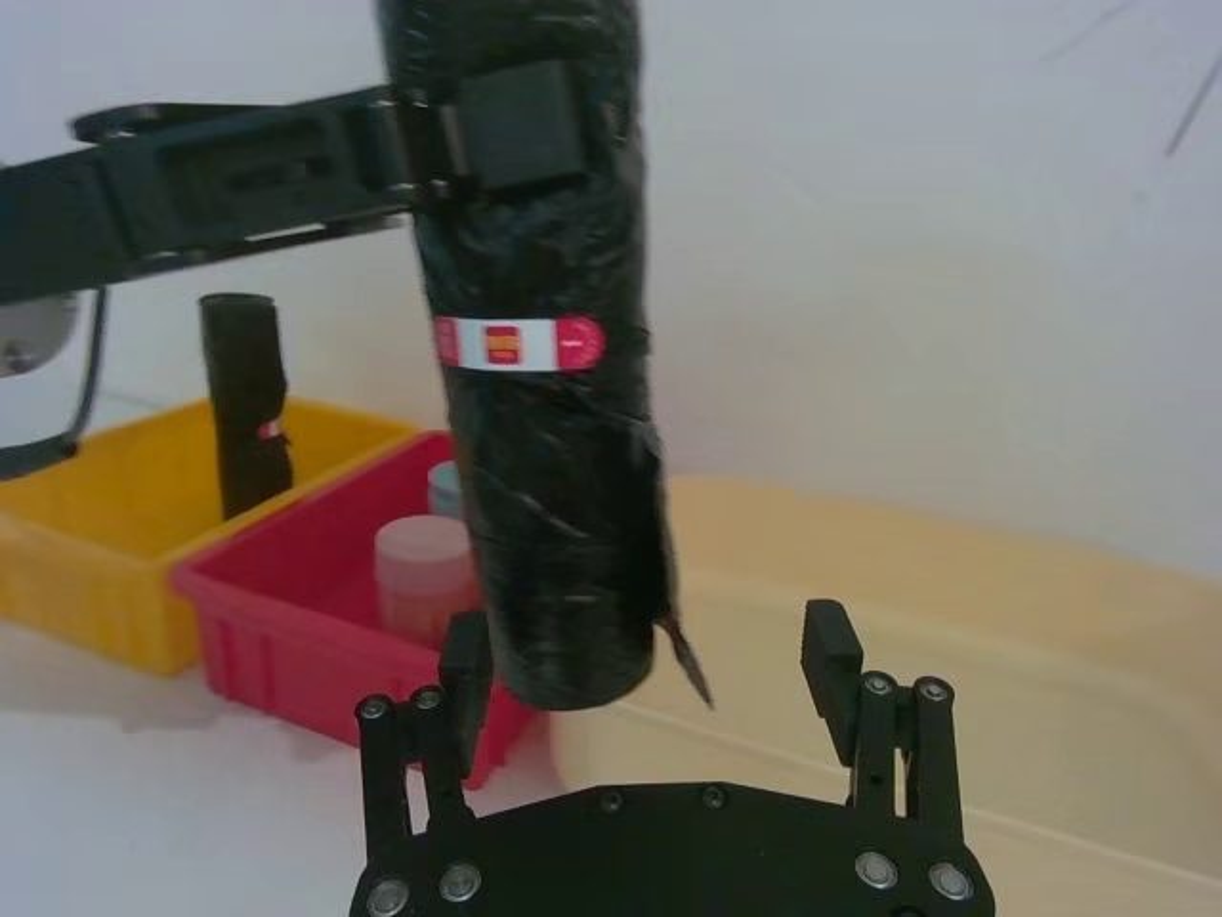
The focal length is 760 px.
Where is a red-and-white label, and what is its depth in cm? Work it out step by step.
Position in the image: (527, 344)
Opposite edges: (436, 344), (604, 344)
Span in the image = 604 − 436 = 168 px
Physical span ≈ 3.3 cm
Depth = focal length × physical span ÷ span in the image = 760 × 3.3 ÷ 168 = 14.9 cm
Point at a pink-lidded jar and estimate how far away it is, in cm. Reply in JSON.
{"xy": [426, 564], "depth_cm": 36.7}
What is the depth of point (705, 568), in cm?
52.6
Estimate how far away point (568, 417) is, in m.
0.146
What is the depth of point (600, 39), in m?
0.126
